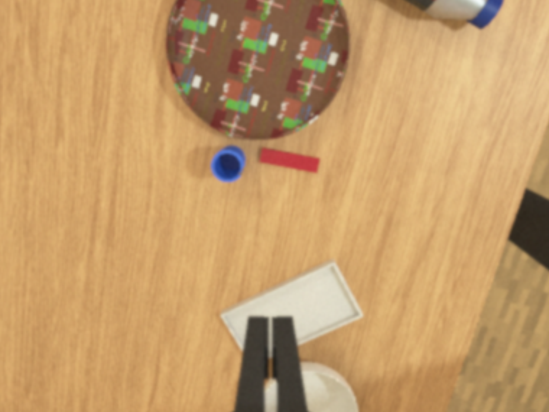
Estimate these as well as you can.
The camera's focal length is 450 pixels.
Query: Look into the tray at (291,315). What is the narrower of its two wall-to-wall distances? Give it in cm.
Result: 6.7 centimetres
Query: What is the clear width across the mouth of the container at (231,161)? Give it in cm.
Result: 2.6 centimetres
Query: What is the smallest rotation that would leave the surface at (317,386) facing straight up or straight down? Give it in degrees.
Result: 0 deg
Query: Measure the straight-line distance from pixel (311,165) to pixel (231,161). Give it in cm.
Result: 8.2 centimetres
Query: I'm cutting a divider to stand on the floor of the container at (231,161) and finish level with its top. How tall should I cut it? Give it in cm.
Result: 3.6 centimetres
